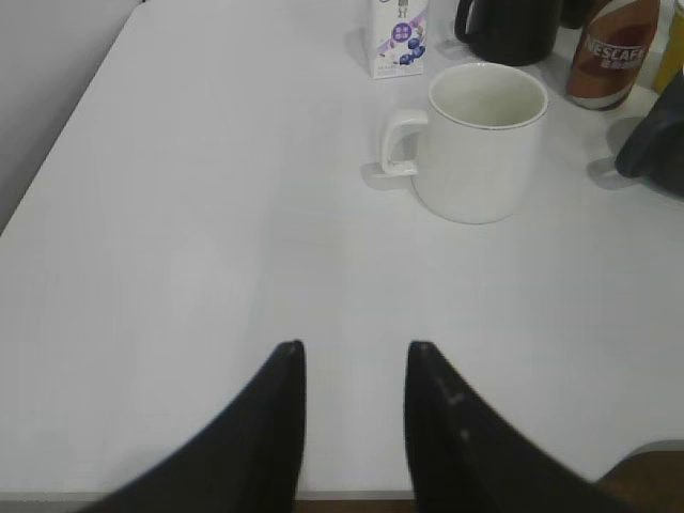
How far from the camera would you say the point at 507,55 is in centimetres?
53.7

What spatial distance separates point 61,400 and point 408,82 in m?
0.405

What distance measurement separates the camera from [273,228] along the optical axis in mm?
397

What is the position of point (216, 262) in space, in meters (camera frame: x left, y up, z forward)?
(0.090, -0.017, 0.376)

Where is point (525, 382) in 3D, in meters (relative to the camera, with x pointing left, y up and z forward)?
(-0.106, -0.084, 0.307)

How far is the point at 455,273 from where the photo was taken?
36.3 cm

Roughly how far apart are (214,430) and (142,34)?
2.052ft

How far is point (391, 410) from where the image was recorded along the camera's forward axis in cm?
29.8

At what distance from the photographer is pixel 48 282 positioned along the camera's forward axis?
0.367 m

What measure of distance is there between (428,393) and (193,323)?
273 mm

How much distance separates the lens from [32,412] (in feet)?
0.995

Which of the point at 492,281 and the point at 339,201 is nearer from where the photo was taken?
the point at 492,281

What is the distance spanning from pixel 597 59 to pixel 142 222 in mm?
403

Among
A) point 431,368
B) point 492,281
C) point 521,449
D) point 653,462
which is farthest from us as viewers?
point 492,281

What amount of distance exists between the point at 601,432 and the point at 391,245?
17.3cm

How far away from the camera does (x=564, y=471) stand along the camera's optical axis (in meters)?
0.070

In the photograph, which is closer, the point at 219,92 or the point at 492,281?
the point at 492,281

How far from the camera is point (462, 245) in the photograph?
1.248 feet

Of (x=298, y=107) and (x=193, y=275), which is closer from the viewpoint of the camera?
(x=193, y=275)

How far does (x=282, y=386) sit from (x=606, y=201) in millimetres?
383

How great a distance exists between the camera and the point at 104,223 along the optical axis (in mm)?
404

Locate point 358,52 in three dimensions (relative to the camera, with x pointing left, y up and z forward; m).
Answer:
(-0.018, 0.200, 0.569)

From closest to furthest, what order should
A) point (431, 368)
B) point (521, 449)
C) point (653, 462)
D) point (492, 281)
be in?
1. point (521, 449)
2. point (431, 368)
3. point (653, 462)
4. point (492, 281)
